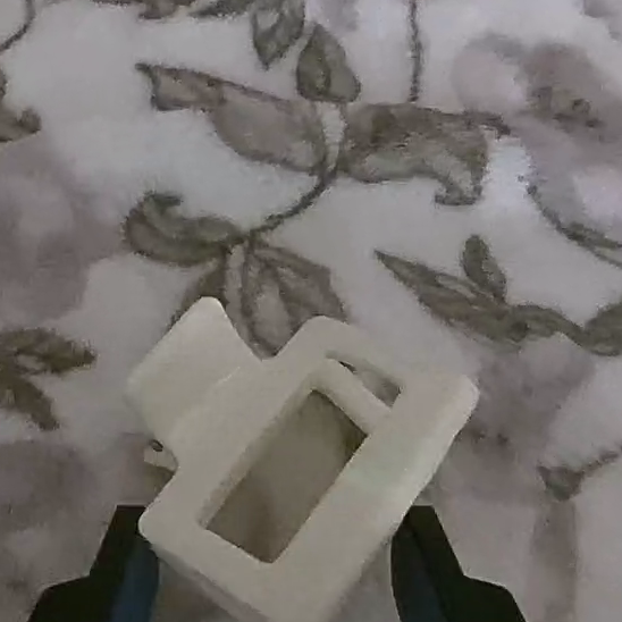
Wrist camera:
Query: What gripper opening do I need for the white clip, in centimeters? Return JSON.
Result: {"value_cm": 5.2}
